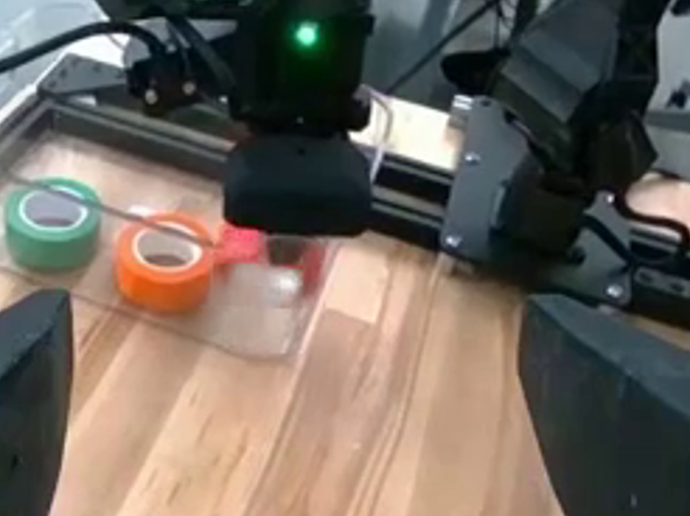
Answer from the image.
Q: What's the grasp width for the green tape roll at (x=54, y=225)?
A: That'd be about 5.8 centimetres.
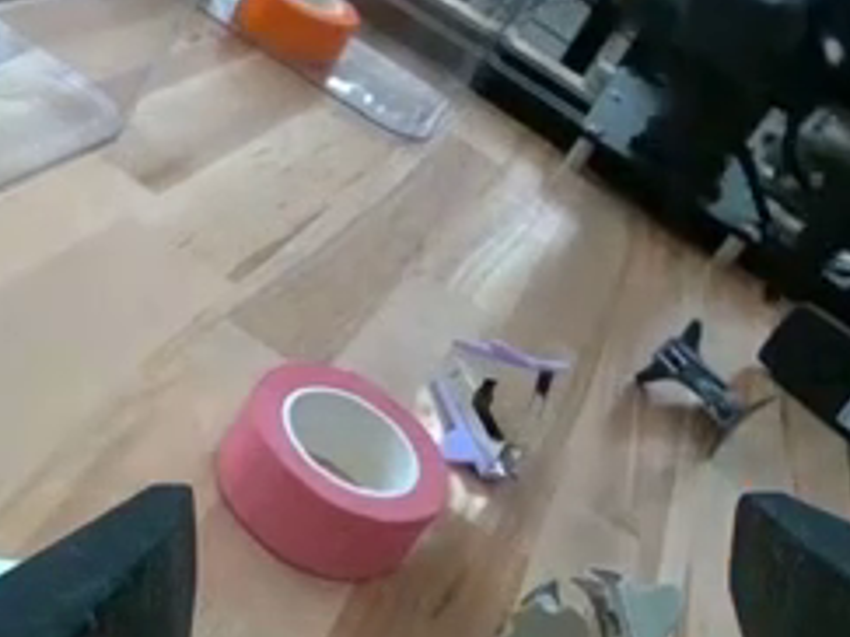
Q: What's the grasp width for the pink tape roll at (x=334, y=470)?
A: That'd be about 6.1 centimetres.
